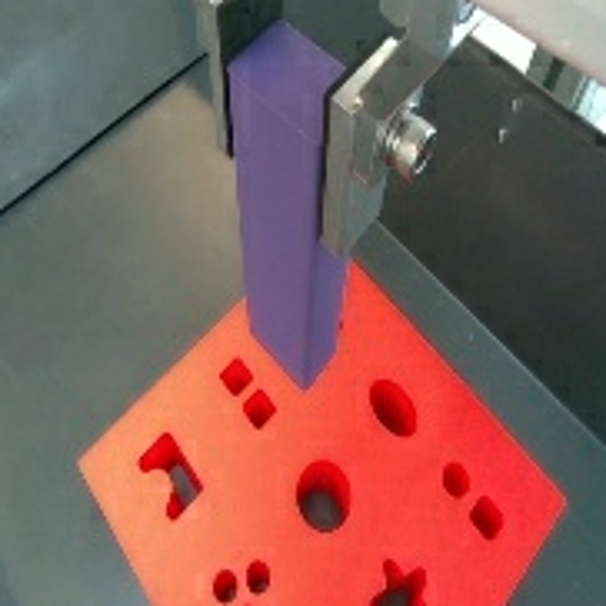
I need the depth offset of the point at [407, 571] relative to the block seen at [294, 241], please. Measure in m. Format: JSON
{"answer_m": 0.177}

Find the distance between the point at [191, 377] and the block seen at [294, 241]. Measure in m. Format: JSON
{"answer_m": 0.239}

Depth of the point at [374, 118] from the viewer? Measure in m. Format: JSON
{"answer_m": 0.108}

